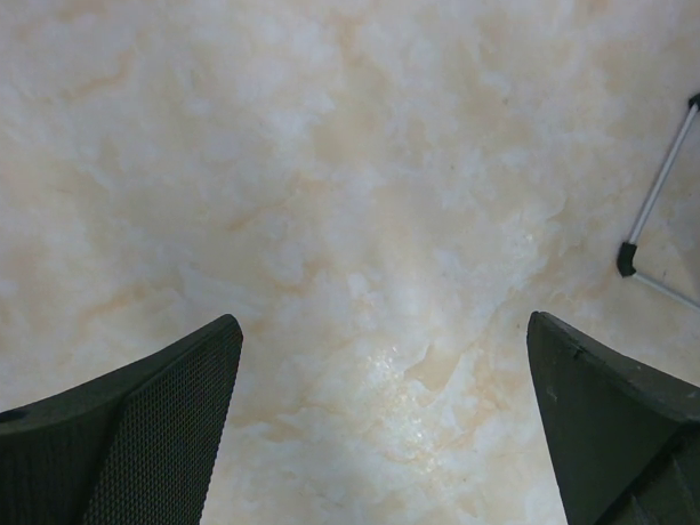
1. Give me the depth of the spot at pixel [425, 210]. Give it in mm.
Depth: 349 mm.
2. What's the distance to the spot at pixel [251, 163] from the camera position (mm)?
Looks like 345 mm.
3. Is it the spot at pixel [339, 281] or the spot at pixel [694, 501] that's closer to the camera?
The nearer one is the spot at pixel [694, 501].
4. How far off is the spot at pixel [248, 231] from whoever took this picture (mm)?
About 344 mm.
